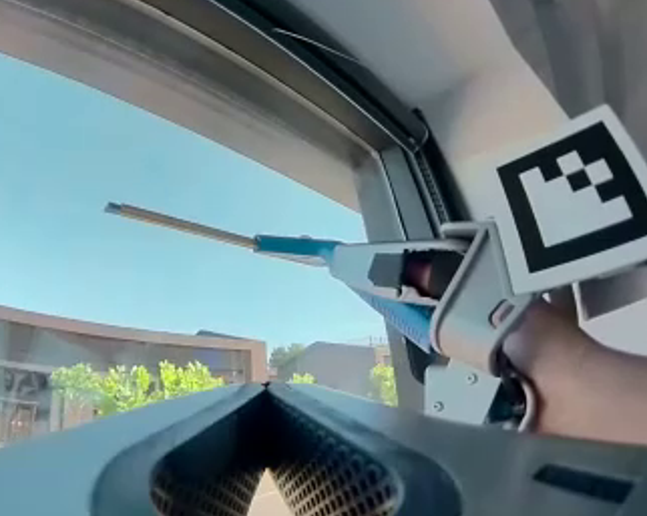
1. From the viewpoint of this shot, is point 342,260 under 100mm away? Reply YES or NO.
NO.
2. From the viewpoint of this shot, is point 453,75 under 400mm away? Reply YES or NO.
NO.
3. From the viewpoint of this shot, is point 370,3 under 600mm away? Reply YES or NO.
YES.
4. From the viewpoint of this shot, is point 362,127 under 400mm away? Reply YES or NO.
NO.
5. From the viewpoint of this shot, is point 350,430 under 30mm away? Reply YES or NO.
NO.
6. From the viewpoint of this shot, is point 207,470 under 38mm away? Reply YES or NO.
NO.
